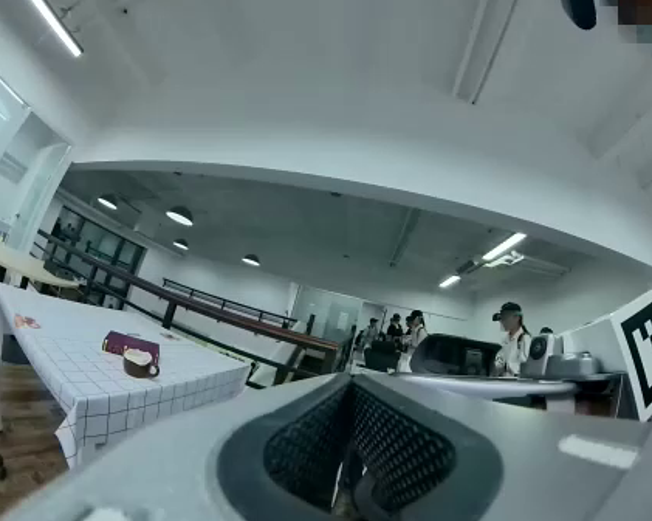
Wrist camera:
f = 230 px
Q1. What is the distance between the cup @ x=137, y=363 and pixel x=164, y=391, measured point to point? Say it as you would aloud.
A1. thirteen centimetres

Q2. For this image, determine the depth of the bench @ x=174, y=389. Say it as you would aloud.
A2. sixty-eight centimetres

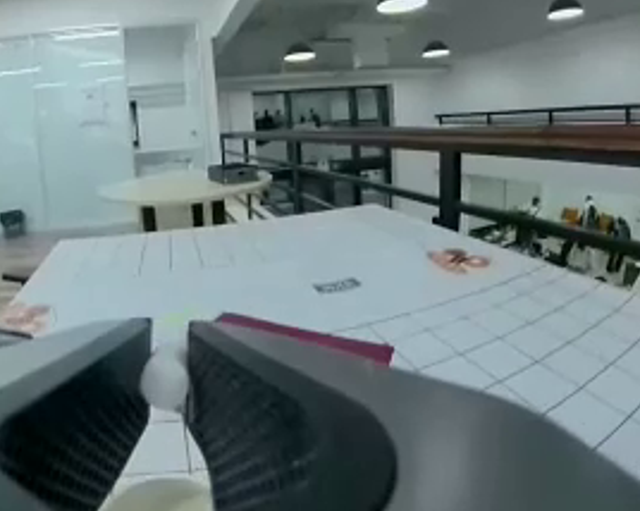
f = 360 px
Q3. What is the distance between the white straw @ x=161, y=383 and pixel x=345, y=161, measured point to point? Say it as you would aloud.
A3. six hundred eighty-seven centimetres

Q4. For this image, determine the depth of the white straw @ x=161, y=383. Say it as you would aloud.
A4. ten centimetres

